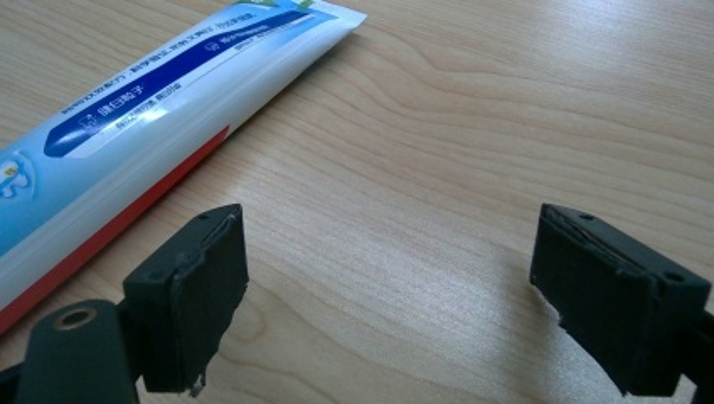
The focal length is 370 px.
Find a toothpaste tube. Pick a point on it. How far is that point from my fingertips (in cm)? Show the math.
Where the fingertips would meet: pixel (385, 223), depth ~ 11.2 cm
Toothpaste tube: pixel (98, 162), depth ~ 10.6 cm
Ahead = object depth - fingertip depth = 10.6 - 11.2 = -0.6 cm
Right of the fingertips ~ -8.4 cm
Down from the fingertips ~ -1.8 cm
Straight-line distance = sqrt(ahead**2 + right**2 + down**2) = sqrt((-0.6)**2 + (-8.4)**2 + (-1.8)**2) = 8.6 cm
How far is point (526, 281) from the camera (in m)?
0.11
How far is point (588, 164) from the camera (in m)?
0.12
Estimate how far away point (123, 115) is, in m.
0.11
